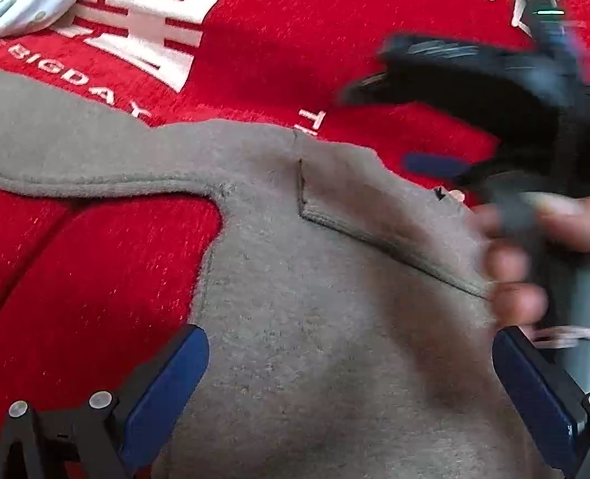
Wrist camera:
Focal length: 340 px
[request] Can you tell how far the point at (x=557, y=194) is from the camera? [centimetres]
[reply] 10.8 centimetres
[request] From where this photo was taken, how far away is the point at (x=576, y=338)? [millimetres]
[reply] 95 millimetres
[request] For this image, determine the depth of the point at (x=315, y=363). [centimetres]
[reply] 14.7 centimetres
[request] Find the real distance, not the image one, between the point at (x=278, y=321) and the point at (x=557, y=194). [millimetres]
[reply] 135 millimetres
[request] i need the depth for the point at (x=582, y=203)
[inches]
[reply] 3.8 inches
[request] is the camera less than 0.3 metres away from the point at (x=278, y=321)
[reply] yes
